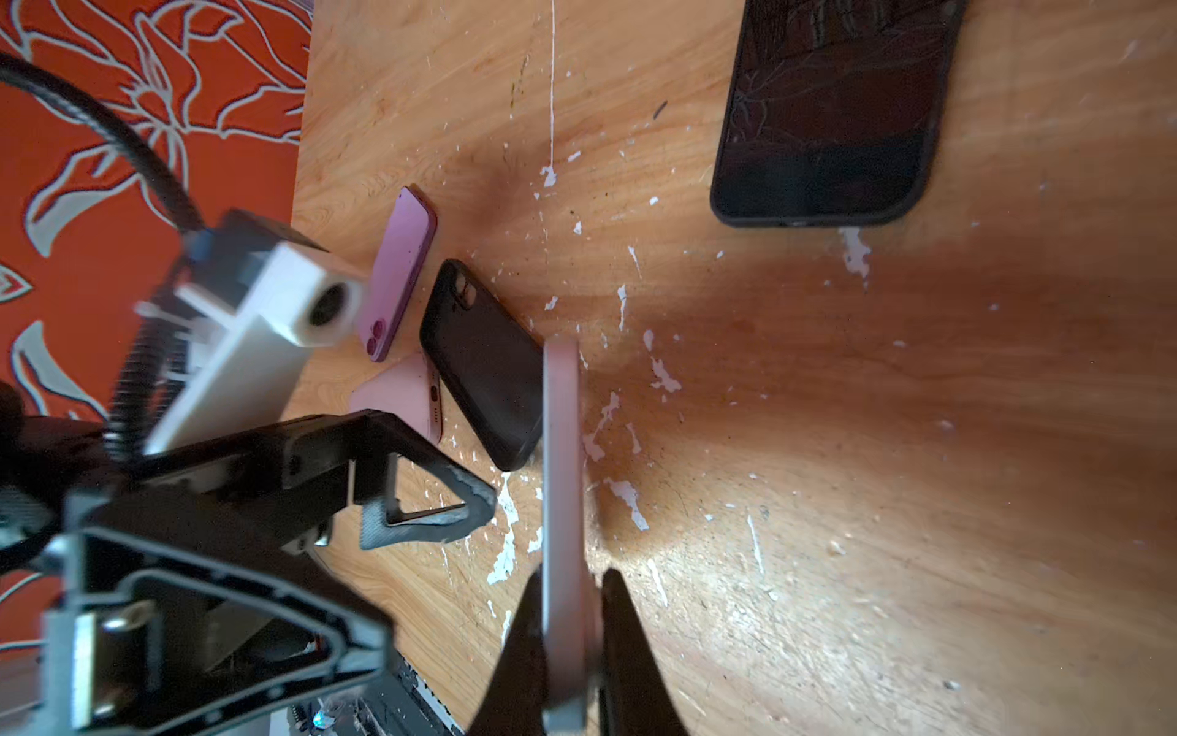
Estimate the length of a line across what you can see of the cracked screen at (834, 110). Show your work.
Real span ≈ 7.7 cm
Edge pixels: (729, 90), (940, 130)
Span in pixels = √((940 - 729)² + (130 - 90)²) = 215 px
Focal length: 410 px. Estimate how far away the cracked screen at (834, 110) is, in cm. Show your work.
Depth = focal length · real span / span in pixels = 410 · 7.7 / 215 = 14.7 cm
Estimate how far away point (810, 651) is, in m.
0.151
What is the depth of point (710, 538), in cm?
17.8
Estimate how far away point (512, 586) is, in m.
0.256
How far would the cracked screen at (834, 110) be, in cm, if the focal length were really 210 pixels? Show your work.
Depth = focal length · real span / span in pixels = 210 · 7.7 / 215 = 7.5 cm
